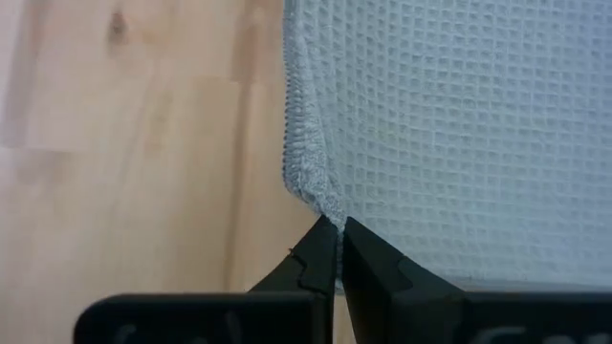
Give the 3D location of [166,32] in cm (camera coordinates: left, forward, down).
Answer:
(7.3, 15.9, -7.4)

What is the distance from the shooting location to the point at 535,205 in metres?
0.15

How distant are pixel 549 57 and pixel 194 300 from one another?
196mm

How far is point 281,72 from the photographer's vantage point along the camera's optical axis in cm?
16.0

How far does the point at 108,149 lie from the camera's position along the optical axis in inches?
6.03

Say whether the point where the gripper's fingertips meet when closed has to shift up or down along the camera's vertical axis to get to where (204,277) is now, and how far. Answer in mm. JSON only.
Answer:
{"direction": "down", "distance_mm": 31}

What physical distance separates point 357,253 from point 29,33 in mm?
195

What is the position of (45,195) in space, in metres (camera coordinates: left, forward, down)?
(0.129, 0.150, 0.010)

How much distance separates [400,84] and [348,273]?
0.10 metres

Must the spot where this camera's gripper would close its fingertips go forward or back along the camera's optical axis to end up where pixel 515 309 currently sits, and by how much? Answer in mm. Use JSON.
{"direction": "back", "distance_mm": 75}

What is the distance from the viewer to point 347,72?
0.14 m

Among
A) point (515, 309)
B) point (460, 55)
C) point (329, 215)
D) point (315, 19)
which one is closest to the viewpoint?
point (515, 309)

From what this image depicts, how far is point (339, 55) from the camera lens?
13.6 cm

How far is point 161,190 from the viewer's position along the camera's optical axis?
0.15 m

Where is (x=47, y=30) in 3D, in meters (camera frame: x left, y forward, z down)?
(0.133, 0.156, -0.074)

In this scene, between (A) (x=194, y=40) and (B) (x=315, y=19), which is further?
(A) (x=194, y=40)

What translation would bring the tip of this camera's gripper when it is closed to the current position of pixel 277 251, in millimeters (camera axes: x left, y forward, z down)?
(25, 44, 19)

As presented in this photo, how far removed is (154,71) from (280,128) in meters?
0.07

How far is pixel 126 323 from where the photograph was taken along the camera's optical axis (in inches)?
1.40

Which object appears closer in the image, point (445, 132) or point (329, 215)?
point (329, 215)

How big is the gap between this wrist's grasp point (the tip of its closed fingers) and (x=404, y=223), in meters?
0.04

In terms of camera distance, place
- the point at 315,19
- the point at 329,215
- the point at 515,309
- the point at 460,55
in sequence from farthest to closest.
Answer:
the point at 460,55 > the point at 315,19 > the point at 329,215 > the point at 515,309

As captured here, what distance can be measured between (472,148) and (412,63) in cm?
5.0

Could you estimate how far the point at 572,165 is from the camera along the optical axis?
15.2cm

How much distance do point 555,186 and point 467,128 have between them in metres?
0.05

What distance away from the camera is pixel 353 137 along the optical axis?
0.14 metres

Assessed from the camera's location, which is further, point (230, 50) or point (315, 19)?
point (230, 50)
